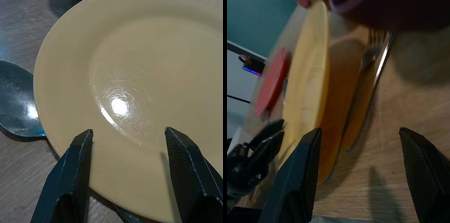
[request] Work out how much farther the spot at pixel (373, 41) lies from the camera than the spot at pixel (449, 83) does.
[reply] 2.8 inches.
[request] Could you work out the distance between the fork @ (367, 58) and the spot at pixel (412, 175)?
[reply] 4.9 inches.
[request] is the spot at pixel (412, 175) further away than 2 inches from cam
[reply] Yes.
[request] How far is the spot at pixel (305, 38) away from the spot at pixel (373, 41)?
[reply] 4.2 inches.
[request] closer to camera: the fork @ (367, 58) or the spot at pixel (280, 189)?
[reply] The spot at pixel (280, 189).
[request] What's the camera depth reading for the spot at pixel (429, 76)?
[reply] 4.8 inches.
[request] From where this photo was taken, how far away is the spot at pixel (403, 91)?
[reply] 5.4 inches.
